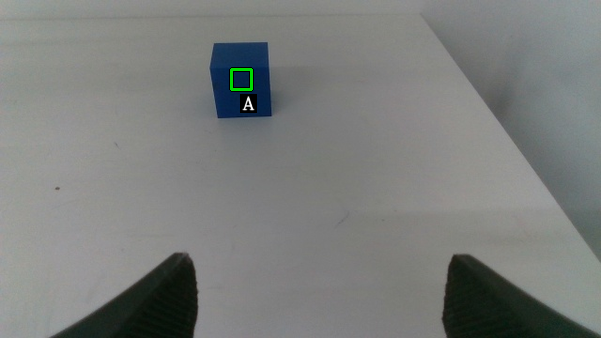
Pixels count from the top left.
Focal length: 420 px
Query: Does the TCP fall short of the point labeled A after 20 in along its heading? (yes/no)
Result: No
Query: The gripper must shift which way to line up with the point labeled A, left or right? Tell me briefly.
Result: Left, that's it.
